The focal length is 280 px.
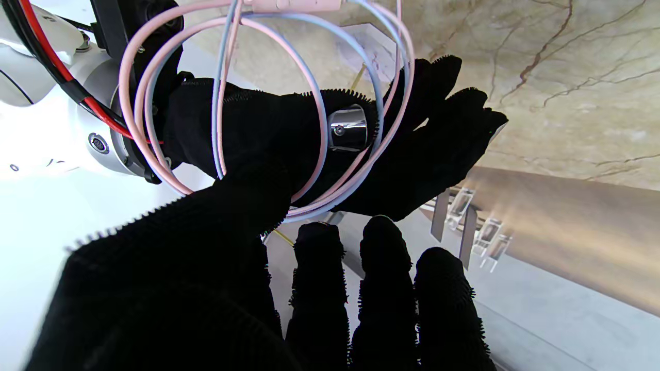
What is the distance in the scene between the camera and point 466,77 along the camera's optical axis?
307mm

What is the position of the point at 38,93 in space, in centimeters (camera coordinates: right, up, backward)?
(-15.8, 5.7, -15.4)

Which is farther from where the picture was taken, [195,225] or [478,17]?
[478,17]

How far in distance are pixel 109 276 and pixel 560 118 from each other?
388mm

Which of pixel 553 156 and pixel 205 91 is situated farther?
pixel 553 156

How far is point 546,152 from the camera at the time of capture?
0.36m

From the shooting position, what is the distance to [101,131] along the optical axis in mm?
154

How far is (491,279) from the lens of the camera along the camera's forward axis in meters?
0.45

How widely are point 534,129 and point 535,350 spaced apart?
0.29 meters

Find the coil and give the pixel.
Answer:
(319, 154)

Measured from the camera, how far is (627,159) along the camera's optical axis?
0.29 m

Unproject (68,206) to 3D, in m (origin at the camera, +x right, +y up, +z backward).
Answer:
(-0.853, -0.039, -0.938)

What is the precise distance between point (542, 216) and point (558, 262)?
2.84 inches

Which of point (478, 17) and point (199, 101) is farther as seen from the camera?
point (478, 17)

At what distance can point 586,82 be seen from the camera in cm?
23.5

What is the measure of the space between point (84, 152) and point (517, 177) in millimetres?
552

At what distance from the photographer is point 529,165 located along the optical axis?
1.366 ft

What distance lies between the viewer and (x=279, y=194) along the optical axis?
8.9cm
